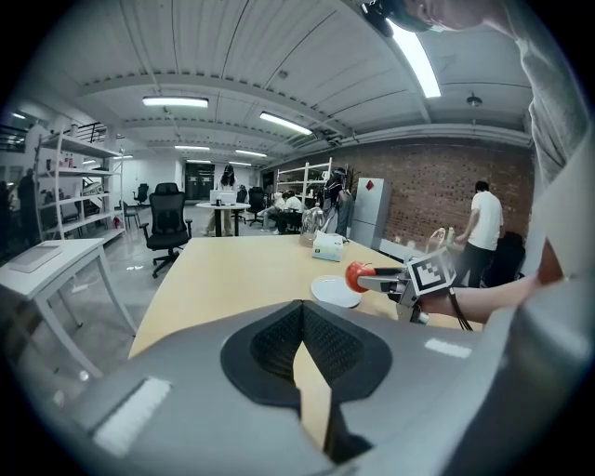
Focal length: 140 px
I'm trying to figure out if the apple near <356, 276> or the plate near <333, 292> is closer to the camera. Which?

apple

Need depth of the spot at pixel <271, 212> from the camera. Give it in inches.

131.3

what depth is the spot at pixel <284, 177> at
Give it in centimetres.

483.2

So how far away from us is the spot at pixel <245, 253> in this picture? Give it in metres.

0.582

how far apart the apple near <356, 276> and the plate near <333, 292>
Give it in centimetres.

10.4

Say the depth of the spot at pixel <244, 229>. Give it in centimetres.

344.9

